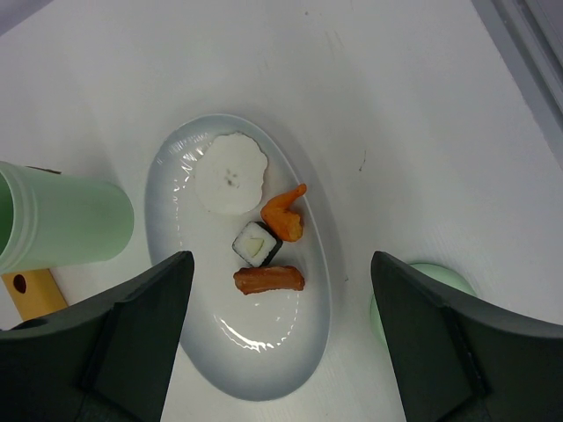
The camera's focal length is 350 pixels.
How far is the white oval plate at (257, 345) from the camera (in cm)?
38.1
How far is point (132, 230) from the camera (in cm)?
43.9
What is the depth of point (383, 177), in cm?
37.4
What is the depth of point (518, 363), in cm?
5.6
